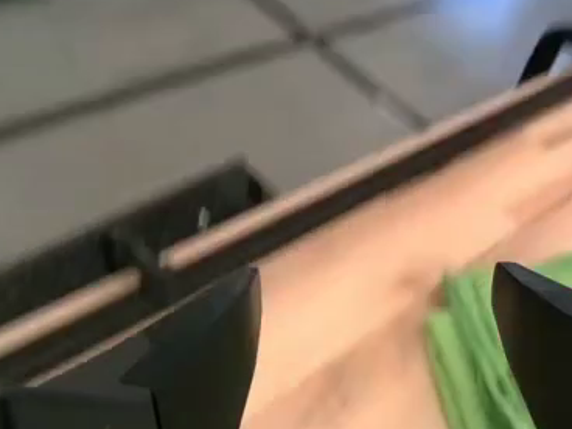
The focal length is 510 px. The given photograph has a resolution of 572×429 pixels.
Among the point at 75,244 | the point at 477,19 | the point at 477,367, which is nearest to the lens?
the point at 477,367

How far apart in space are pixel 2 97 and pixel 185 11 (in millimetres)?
870

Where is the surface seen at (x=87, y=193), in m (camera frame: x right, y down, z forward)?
(-0.583, -0.063, 1.540)

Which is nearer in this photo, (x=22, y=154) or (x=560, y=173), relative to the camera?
(x=560, y=173)

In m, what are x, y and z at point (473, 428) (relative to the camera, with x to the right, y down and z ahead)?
(0.120, 0.137, 0.315)

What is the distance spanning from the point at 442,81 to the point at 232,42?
0.899 m

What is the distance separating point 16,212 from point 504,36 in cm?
220.2

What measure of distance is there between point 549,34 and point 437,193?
1.163 feet

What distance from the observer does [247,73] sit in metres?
1.990

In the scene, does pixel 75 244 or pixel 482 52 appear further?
pixel 482 52

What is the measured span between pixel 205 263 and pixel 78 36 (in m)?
2.020

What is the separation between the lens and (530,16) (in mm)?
2515

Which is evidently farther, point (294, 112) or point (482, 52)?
point (482, 52)

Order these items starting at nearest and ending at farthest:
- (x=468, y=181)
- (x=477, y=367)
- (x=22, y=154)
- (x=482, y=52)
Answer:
1. (x=477, y=367)
2. (x=468, y=181)
3. (x=22, y=154)
4. (x=482, y=52)

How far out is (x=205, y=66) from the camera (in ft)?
6.571

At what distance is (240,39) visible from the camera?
2.150 meters

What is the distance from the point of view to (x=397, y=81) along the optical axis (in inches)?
79.68

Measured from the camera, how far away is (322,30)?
2.253 meters

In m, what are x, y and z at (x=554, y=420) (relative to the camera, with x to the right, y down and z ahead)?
(0.044, 0.034, 0.080)

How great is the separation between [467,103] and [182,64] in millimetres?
1143

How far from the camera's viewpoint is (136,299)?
1.170 feet

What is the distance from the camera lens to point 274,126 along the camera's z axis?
1786 mm

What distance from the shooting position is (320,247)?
0.414 metres
